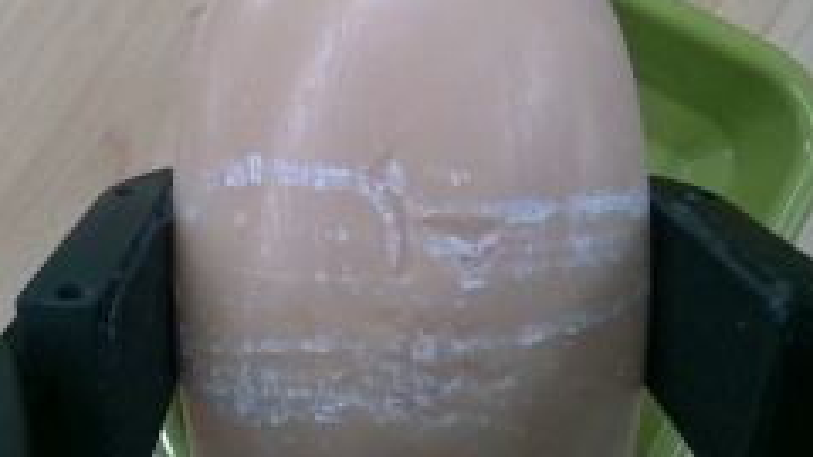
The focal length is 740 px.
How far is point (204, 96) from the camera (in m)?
0.08
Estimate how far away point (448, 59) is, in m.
0.08
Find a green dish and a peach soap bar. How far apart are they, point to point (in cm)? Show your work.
Green dish: pixel (746, 113), depth ≈ 14.8 cm
Peach soap bar: pixel (411, 265), depth ≈ 7.4 cm
Gap in the image plane ≈ 8.0 cm
Depth gap = 14.8 − 7.4 = 7.4 cm
Distance = √(gap in the image plane² + depth gap²) = √(8.0² + 7.4²) = 10.9 cm
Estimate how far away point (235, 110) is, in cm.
7.9
